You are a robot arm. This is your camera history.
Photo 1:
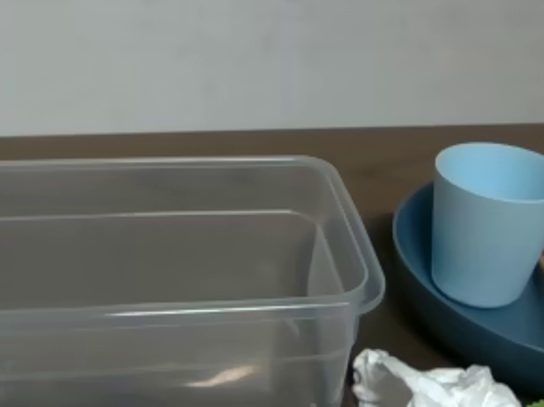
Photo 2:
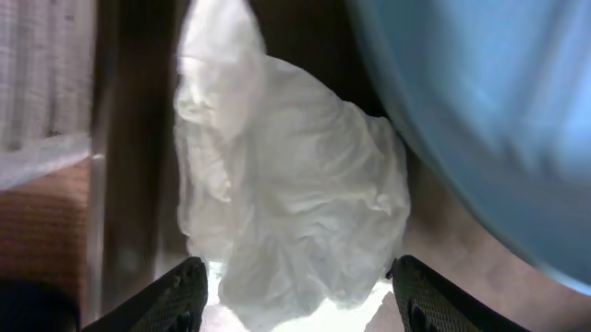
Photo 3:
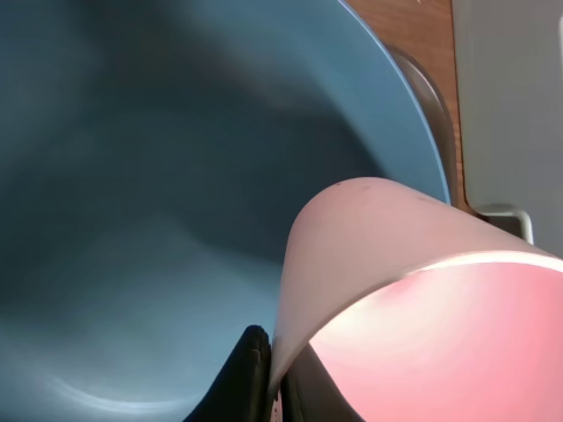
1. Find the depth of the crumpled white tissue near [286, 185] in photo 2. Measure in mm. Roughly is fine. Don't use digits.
eighty-seven millimetres
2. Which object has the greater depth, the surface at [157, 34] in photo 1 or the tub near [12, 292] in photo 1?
the surface at [157, 34] in photo 1
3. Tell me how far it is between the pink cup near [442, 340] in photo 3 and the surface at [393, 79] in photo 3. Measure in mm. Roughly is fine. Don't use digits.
ninety-seven millimetres
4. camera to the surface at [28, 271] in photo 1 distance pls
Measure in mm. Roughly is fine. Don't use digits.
three hundred fifty millimetres
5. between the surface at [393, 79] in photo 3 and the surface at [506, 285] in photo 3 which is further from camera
the surface at [393, 79] in photo 3
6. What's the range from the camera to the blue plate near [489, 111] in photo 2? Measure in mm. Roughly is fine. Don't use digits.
one hundred six millimetres
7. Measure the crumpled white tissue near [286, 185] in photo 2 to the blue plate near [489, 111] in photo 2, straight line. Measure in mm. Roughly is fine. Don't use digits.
seventy-eight millimetres
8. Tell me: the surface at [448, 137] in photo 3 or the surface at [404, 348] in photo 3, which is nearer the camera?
the surface at [404, 348] in photo 3
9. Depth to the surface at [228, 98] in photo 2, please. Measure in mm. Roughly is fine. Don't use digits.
eighty-nine millimetres
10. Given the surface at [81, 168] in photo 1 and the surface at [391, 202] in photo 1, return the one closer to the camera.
the surface at [81, 168] in photo 1
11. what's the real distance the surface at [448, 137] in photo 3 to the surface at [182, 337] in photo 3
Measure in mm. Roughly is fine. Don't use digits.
one hundred eighty-one millimetres
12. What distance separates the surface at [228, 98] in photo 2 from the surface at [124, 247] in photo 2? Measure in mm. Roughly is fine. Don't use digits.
fifty-seven millimetres
